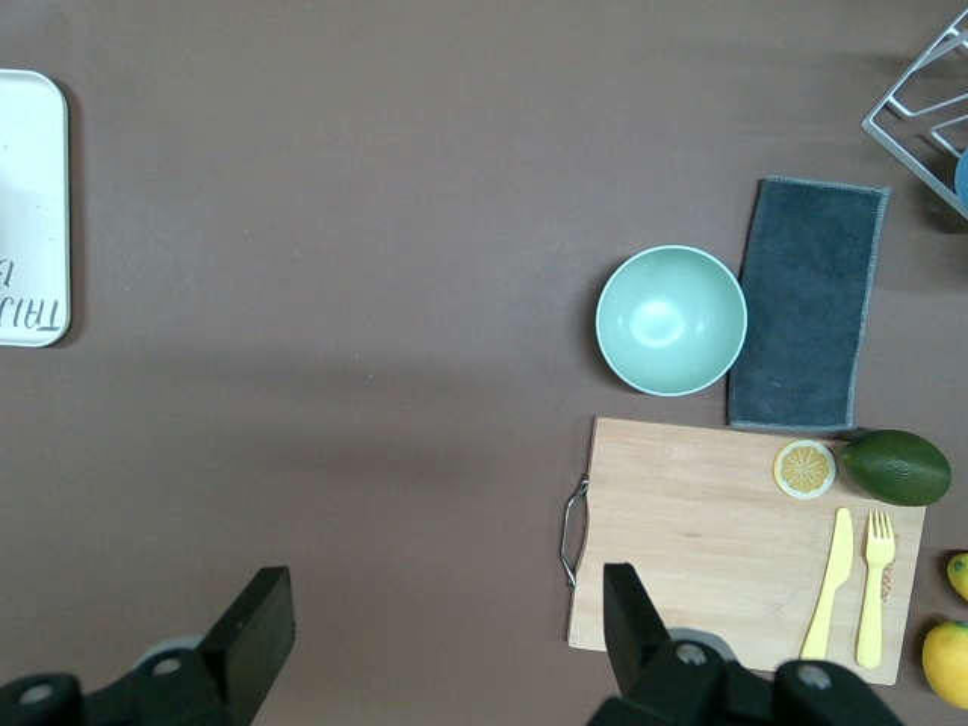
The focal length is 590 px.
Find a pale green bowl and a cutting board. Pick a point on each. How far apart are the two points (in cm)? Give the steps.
Pale green bowl: at (670, 318), depth ≈ 55.6 cm
Cutting board: at (728, 552), depth ≈ 57.4 cm
Offset in the image plane ≈ 23.8 cm
Depth offset = 57.4 - 55.6 = 1.8 cm
Total distance = √(offset in the image plane² + depth offset²) = √(23.8² + 1.8²) = 23.9 cm
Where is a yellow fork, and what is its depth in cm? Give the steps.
Pixel: (879, 552)
Opposite edges: (870, 667), (883, 512)
Size in pixels = √((883 - 870)² + (667 - 512)²) = 156 px
Physical size ≈ 15.7 cm
Depth = focal length · physical size / size in pixels = 590 · 15.7 / 156 = 59.4 cm
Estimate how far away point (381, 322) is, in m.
0.576
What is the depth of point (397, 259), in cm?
57.0
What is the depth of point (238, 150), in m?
0.567
